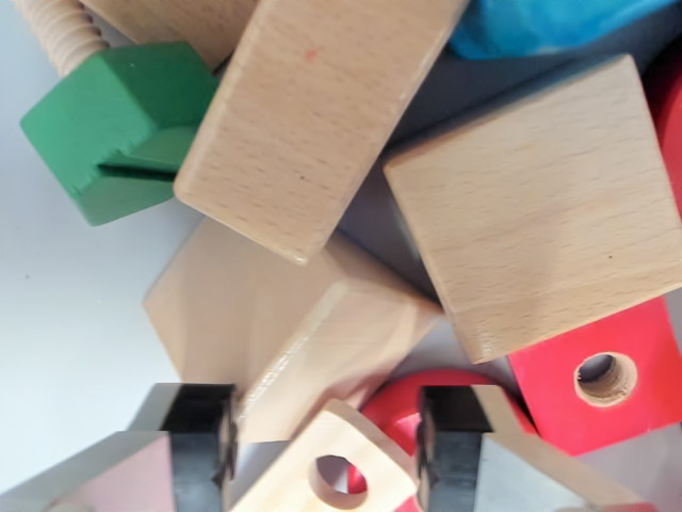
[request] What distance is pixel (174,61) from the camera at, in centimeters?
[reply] About 9.3 cm
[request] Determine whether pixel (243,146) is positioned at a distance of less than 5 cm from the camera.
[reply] No
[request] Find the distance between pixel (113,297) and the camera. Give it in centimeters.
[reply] About 12.9 cm
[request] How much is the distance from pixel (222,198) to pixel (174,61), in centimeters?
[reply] About 3.4 cm
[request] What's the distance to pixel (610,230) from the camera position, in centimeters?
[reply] About 9.8 cm
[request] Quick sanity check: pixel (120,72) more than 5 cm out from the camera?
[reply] Yes
